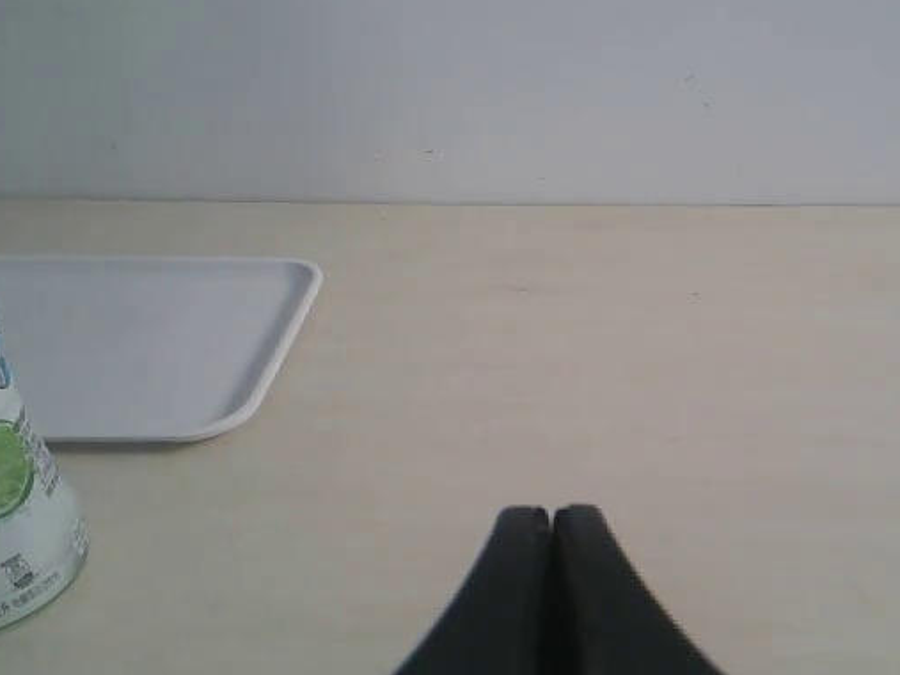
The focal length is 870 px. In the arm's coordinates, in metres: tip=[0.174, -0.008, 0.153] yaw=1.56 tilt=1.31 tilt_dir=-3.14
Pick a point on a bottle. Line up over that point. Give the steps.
Bottle: at (18, 489)
Spot straight below the gripper: below the picture
Offset right in the picture ~ -0.199 m
Offset up in the picture ~ 0.155 m
Picture right, in the arm's axes = (cos(yaw), sin(yaw)) = (cos(1.56), sin(1.56)) = (0.011, 1.000)
Picture up, in the arm's axes = (-sin(yaw), cos(yaw)) = (-1.000, 0.011)
Move = offset right * picture right + offset up * picture up = -0.199 * (0.011, 1.000) + 0.155 * (-1.000, 0.011) = (-0.157, -0.197) m
Target = tip + move = (0.174, -0.008) + (-0.157, -0.197) = (0.017, -0.205) m
Length of the move = sqrt((-0.157)**2 + (-0.197)**2) = 0.252 m
Lined up before moving (within 0.02 m)? 0.252 >= 0.02, so no
